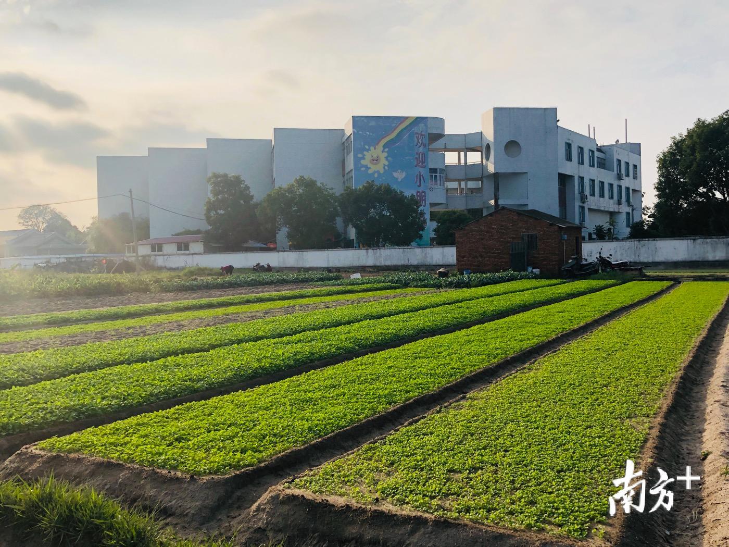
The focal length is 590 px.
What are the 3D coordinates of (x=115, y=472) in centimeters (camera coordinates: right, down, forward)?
(-251, 200, 589)

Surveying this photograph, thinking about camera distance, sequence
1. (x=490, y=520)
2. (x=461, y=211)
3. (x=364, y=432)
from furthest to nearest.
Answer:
(x=461, y=211)
(x=364, y=432)
(x=490, y=520)

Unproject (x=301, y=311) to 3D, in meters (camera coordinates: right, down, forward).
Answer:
(-2.10, 1.25, 19.47)

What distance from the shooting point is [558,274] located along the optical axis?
1352 inches

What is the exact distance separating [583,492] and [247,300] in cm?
2066

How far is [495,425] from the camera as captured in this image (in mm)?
6645

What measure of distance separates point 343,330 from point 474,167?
59.1m

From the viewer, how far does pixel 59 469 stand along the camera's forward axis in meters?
6.11

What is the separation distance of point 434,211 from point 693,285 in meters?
43.0

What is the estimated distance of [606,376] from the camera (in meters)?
8.69

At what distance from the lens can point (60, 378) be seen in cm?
976

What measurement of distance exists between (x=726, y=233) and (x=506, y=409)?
50.1 meters

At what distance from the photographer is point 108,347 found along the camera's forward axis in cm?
1230

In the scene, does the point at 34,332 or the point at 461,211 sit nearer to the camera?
the point at 34,332

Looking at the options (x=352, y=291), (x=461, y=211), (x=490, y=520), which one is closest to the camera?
(x=490, y=520)

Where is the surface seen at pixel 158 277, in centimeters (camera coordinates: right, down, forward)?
(-1212, 26, 3441)

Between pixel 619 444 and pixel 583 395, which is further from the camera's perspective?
pixel 583 395

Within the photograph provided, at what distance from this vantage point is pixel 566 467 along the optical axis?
5.46 metres

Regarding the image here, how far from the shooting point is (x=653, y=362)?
376 inches

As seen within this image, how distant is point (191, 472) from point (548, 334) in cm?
900

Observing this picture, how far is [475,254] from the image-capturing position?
37.4 m

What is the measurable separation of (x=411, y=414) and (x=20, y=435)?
4865 mm
